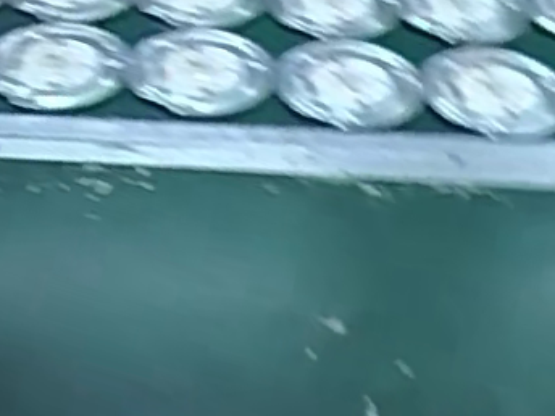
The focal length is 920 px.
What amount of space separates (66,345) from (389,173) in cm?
24.4

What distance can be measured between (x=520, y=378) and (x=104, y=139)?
0.32 meters

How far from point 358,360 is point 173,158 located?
20.1 centimetres

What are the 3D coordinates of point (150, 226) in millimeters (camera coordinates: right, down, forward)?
(-82, 12, 594)

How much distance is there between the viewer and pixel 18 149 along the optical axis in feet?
2.06

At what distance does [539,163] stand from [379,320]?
18.4 centimetres

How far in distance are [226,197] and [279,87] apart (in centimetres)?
12.3

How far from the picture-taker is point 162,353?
0.52 metres

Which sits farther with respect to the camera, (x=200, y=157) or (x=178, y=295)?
(x=200, y=157)

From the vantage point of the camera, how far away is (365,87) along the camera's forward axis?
2.276 ft

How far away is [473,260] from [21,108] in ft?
1.09

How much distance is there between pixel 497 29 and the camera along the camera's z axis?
30.06 inches

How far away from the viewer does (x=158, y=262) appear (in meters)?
0.57

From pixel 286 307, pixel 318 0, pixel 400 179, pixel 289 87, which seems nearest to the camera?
pixel 286 307

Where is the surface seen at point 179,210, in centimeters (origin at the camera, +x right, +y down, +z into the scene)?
(-6.4, 0.2, 60.3)

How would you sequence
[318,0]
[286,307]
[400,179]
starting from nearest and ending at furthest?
[286,307]
[400,179]
[318,0]

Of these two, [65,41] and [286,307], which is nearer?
[286,307]

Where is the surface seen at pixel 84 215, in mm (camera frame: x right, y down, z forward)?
(-125, 5, 595)

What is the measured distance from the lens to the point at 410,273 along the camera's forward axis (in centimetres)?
56.7

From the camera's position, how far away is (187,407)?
1.607ft

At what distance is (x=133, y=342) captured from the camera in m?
0.53

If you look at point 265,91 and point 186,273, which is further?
point 265,91

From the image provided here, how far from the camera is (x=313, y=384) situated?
50.3 cm
